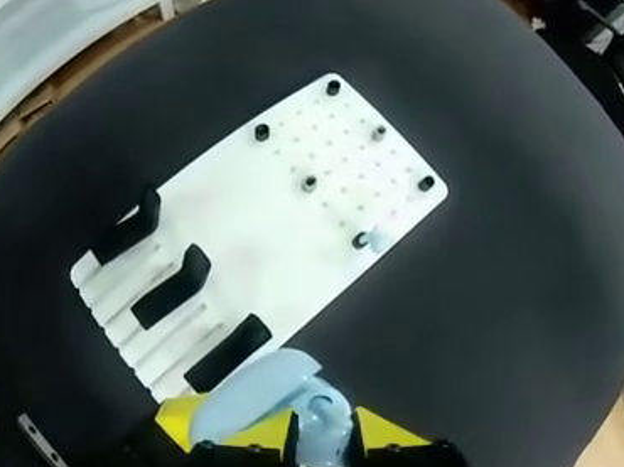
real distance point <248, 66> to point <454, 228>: 24.6 cm
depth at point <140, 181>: 27.6 cm
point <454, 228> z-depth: 29.8 cm
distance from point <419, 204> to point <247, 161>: 14.8 cm
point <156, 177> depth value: 27.8 cm
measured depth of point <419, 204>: 29.7 cm
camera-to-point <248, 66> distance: 31.9 cm
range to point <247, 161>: 28.7 cm
